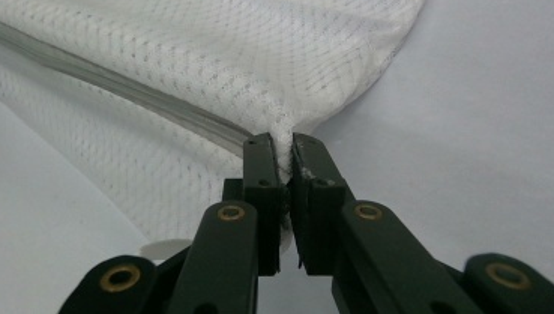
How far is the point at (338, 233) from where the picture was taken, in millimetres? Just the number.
73
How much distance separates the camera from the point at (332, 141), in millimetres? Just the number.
154
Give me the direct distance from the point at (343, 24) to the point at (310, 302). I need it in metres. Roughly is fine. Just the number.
0.13
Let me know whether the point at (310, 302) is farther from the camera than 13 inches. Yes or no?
No.
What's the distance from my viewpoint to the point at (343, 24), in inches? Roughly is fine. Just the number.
7
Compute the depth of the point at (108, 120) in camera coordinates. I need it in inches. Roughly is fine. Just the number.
7
